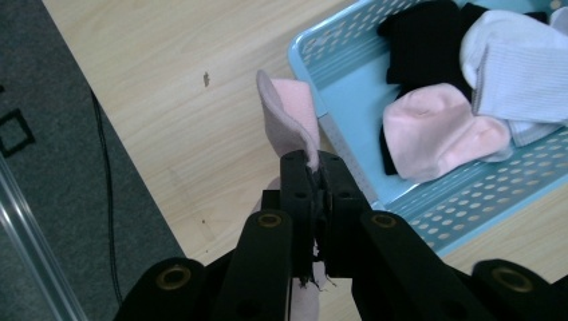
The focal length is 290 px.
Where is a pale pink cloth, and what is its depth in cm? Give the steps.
Location: (438, 137)
Opposite edges: (425, 87), (458, 164)
Span in the image = √((458 − 425)² + (164 − 87)²) = 84 px
Physical span ≈ 8.5 cm
Depth = focal length × physical span ÷ span in the image = 290 × 8.5 ÷ 84 = 29.3 cm
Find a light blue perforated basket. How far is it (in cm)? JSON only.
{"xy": [452, 206], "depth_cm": 28.1}
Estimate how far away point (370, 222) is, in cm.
7.3
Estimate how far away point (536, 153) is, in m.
0.288
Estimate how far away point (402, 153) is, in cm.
29.0
